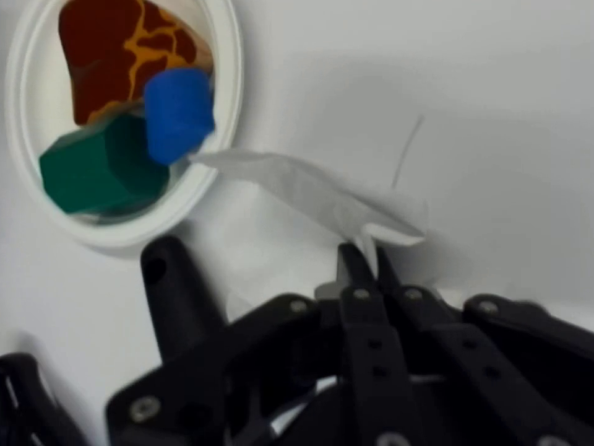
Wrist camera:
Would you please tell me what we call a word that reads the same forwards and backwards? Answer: A palindrome
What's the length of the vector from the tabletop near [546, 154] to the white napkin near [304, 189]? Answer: approximately 0.08 meters
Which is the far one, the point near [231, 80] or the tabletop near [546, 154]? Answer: the point near [231, 80]
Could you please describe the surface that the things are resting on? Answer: They are resting on a plain white surface.
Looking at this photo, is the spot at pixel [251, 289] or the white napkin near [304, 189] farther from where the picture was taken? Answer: the spot at pixel [251, 289]
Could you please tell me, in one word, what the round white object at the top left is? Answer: Bowl
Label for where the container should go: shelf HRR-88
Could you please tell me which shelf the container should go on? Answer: Shelf HRR-88
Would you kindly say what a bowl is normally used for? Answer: It is normally used for holding food or other small items.
